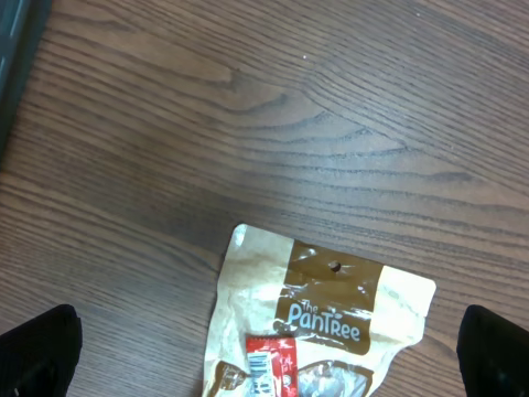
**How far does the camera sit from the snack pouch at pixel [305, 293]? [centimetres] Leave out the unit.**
25.0

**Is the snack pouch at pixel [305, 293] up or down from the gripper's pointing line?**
down

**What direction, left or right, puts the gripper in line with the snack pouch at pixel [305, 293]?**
right

